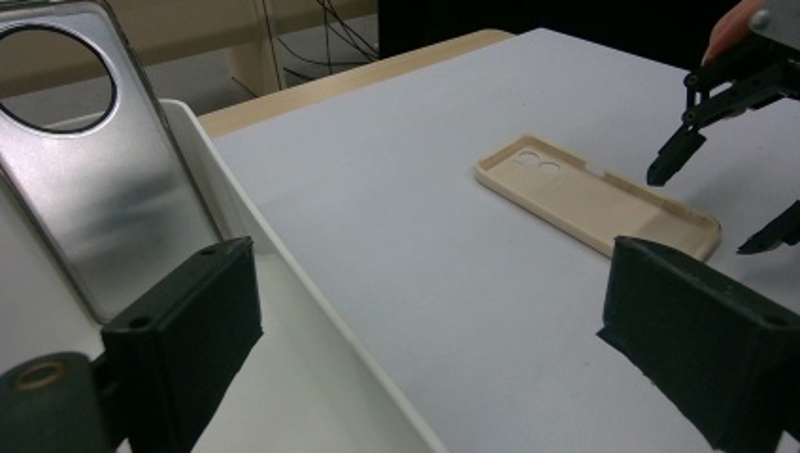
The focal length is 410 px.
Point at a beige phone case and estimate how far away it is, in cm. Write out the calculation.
Position in the image: (604, 208)
Edges: (486, 157), (705, 257)
Span in the image = sqrt((705 - 486)^2 + (257 - 157)^2) = 241 px
Physical span: about 17.2 cm
Depth = focal length * physical span / span in the image = 410 * 17.2 / 241 = 29.3 cm
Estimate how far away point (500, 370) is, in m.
0.216
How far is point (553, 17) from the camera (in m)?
1.128
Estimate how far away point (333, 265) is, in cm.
27.1
